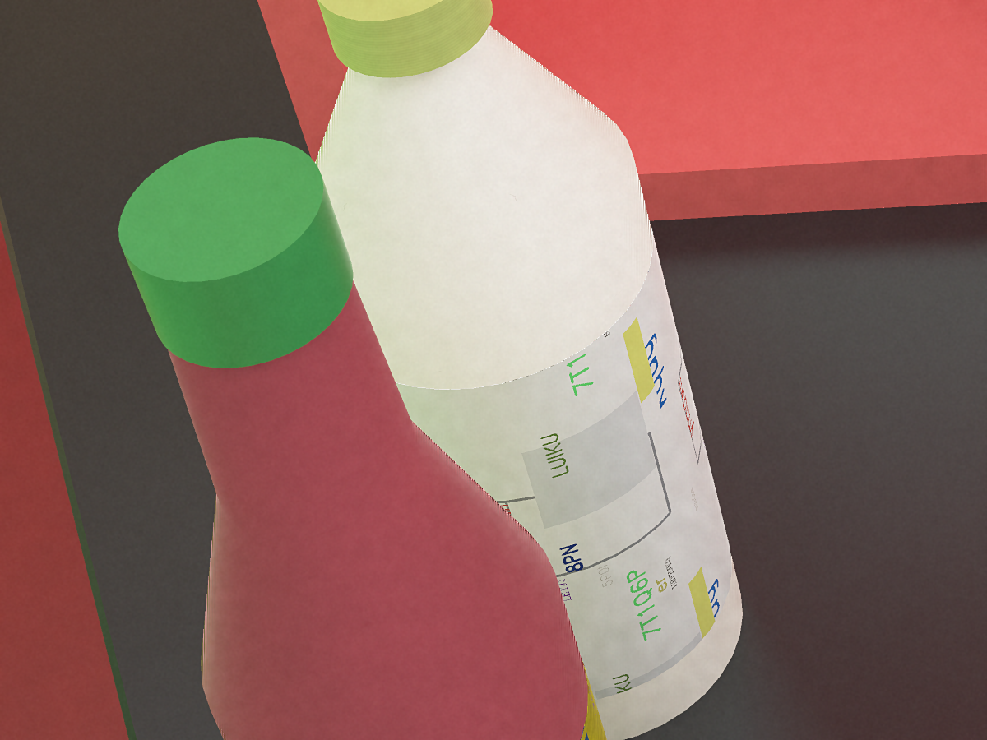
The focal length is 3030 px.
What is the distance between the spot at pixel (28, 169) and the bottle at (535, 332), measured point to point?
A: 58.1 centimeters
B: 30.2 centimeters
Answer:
B
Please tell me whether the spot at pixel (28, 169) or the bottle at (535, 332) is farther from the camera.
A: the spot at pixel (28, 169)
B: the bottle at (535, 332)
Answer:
A
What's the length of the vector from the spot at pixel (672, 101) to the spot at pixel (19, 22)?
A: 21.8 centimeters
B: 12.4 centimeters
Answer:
A
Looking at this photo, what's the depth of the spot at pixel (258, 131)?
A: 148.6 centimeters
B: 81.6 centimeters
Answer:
B
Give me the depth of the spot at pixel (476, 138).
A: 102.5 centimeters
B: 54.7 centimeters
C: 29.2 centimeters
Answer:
B
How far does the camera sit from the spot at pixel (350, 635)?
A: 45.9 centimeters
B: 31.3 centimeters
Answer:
A
